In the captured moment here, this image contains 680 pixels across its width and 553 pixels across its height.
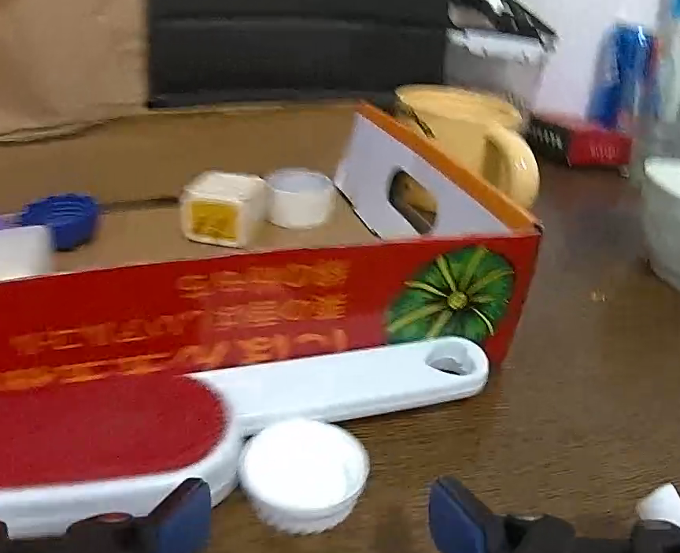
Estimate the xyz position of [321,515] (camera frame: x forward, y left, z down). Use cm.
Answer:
(17.2, 0.6, 7.4)

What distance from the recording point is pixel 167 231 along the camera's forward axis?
36.9cm

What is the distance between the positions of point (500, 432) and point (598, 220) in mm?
293

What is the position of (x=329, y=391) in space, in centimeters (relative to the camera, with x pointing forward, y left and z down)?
(20.9, 0.4, 4.1)

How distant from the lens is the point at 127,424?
0.590 ft

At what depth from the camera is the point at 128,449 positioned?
17.0 cm

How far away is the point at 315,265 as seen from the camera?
206 millimetres

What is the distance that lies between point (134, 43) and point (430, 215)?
320mm

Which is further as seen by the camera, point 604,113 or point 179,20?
point 604,113

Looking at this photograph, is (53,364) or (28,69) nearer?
(53,364)

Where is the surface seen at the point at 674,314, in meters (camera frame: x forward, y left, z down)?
(0.329, -0.212, 0.019)

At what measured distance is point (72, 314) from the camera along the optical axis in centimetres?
18.3

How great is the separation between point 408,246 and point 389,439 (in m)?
0.075

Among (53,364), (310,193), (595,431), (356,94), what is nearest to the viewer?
(53,364)

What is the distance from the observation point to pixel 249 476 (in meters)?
0.176

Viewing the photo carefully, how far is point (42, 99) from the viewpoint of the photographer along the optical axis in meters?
0.473

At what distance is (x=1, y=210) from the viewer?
0.363 meters

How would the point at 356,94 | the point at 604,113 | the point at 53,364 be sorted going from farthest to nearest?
the point at 604,113 > the point at 356,94 > the point at 53,364

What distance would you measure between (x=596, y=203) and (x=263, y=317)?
387 millimetres

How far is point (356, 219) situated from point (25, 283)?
260 millimetres

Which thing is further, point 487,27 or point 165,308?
point 487,27

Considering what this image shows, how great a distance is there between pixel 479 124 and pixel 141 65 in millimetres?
292

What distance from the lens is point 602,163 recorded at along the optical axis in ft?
1.929
